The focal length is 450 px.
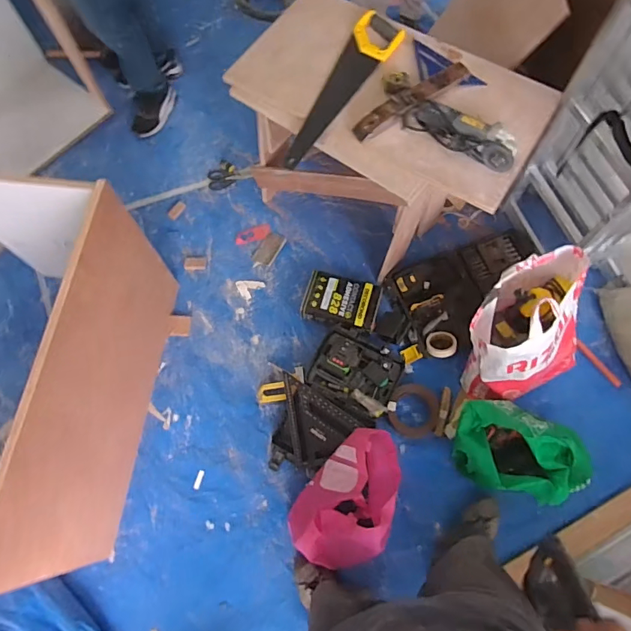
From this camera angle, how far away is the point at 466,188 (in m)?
1.097

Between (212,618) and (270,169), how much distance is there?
1.385m

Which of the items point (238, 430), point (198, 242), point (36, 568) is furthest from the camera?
point (198, 242)

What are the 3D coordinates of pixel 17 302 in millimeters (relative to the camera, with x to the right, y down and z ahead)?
(-1038, -46, 1569)

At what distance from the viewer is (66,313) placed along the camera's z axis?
963 millimetres

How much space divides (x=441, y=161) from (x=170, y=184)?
1.077m

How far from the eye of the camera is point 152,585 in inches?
48.34

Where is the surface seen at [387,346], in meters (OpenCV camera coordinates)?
(0.232, 0.099, 1.434)

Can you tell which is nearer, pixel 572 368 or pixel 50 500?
pixel 50 500

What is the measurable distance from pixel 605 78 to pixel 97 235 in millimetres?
1395

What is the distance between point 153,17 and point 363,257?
51.63 inches

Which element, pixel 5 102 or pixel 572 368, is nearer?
pixel 572 368

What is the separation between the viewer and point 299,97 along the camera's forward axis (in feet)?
3.982

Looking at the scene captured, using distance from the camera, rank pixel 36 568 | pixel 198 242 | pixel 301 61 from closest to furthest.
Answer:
pixel 36 568 < pixel 301 61 < pixel 198 242

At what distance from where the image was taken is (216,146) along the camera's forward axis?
1.762 metres

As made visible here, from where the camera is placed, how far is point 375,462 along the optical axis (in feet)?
3.815

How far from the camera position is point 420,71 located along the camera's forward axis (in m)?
1.223

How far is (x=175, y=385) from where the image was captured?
4.784 ft

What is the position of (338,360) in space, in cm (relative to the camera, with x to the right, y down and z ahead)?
(7.3, 13.8, 137.9)

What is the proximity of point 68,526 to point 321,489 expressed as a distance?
2.043 ft

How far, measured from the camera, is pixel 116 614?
3.880 feet

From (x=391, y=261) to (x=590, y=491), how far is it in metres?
0.920
